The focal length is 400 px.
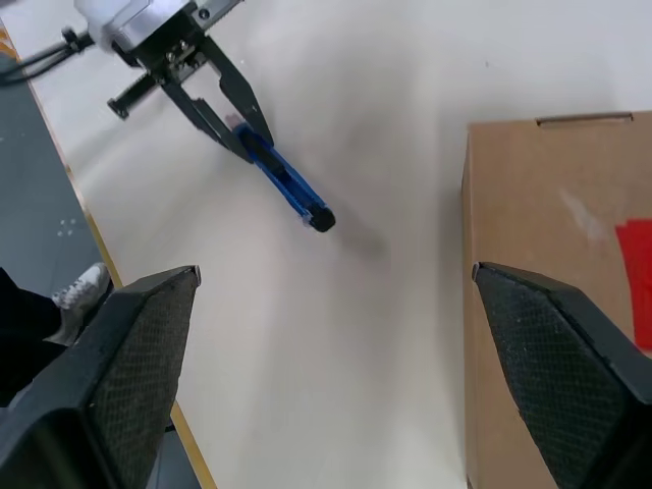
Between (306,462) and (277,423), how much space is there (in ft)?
0.075

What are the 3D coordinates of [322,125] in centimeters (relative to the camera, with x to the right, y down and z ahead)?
(0.2, -7.7, 26.4)

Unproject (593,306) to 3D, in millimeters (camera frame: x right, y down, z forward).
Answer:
(49, 11, 71)

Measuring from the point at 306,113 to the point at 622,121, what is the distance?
0.582 ft

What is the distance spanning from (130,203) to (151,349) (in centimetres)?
24.1

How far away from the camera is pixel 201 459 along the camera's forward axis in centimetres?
20.4

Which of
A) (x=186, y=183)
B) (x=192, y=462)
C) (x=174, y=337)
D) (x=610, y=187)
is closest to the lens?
(x=174, y=337)

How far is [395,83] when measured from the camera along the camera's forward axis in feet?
0.870

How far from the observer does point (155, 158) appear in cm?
29.4

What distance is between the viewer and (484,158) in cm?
16.8

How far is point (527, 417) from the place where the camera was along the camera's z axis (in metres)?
0.079

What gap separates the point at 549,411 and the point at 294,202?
18.7cm

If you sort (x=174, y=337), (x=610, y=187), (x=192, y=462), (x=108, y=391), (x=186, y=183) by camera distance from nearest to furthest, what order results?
(x=108, y=391), (x=174, y=337), (x=610, y=187), (x=192, y=462), (x=186, y=183)

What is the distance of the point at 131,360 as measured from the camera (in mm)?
65

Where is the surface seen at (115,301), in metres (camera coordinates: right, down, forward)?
(-0.037, 0.010, 0.072)

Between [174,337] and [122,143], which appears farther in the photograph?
[122,143]

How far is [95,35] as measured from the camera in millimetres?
205

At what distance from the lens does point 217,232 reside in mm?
253

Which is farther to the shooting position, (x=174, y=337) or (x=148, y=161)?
(x=148, y=161)

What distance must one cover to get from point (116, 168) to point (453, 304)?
0.256 m

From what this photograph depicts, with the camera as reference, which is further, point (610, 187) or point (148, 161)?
point (148, 161)

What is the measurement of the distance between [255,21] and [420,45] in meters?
0.138

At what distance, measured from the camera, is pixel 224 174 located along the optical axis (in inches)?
10.59
